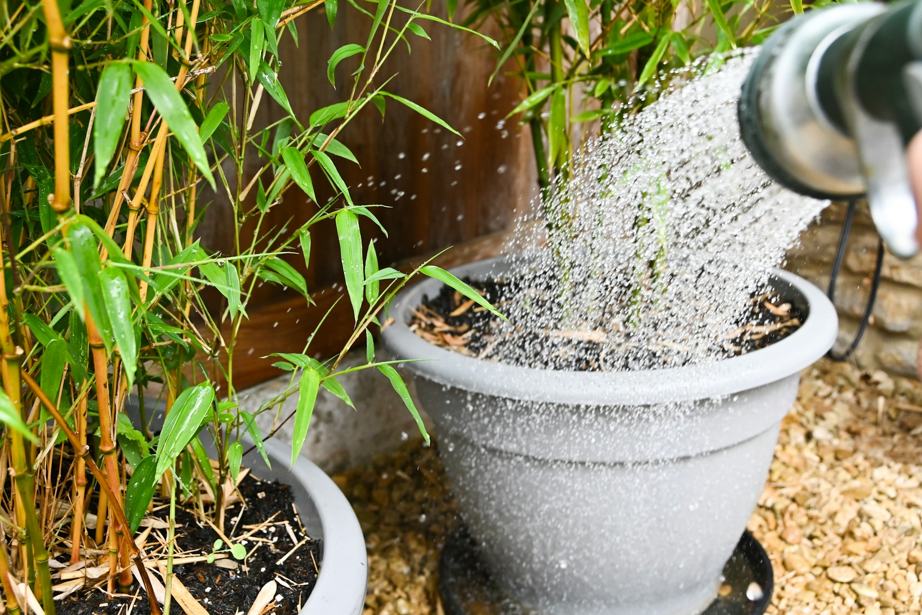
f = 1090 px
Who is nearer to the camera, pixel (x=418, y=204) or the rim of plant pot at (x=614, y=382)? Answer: rim of plant pot at (x=614, y=382)
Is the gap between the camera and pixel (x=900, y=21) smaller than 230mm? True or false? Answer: false
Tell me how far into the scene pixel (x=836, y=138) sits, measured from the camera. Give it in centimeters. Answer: 58.7
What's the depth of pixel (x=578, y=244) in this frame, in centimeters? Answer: 114.4
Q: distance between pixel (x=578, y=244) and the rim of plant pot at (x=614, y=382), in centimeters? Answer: 23.9
